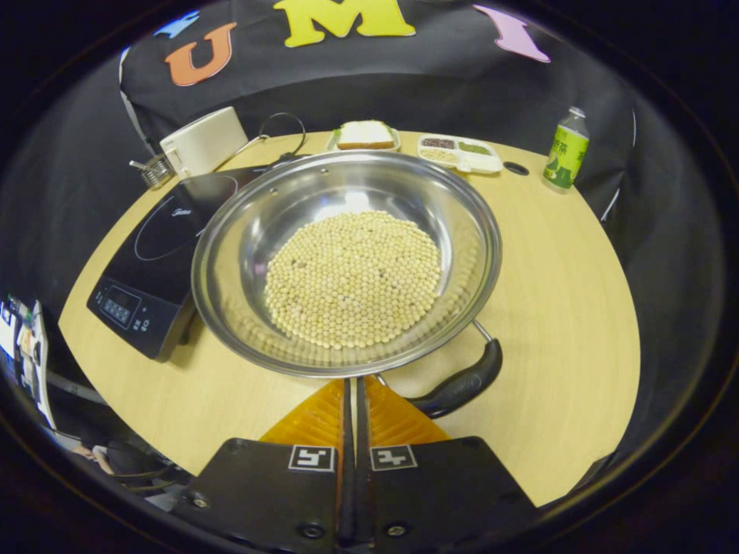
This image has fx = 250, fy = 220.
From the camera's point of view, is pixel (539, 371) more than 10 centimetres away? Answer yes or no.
Yes.
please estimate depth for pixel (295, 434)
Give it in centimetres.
7.9 centimetres.
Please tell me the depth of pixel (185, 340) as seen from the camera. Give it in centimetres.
Depth: 22.4 centimetres.
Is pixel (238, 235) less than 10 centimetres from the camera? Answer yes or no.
No.
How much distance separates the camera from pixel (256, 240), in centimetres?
The depth is 23.9 centimetres.
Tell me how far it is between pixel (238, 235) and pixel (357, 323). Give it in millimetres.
About 156 millimetres apart.
